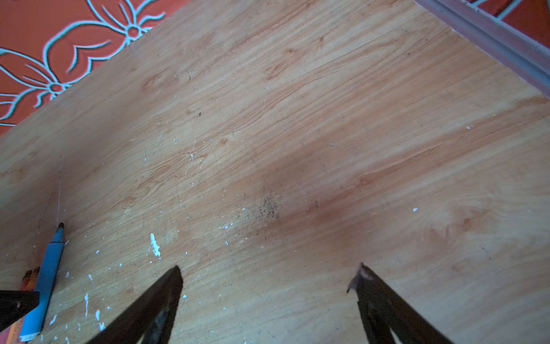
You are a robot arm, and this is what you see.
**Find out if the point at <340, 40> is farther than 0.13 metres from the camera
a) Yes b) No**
a) Yes

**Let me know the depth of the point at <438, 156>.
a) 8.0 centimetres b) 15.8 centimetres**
b) 15.8 centimetres

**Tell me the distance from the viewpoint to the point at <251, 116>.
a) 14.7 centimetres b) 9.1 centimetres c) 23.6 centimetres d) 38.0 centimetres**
c) 23.6 centimetres

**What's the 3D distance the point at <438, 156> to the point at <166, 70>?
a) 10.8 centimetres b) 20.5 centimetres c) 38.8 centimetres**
c) 38.8 centimetres

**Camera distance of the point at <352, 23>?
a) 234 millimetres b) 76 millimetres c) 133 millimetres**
a) 234 millimetres

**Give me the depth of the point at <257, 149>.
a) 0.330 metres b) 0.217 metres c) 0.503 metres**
b) 0.217 metres

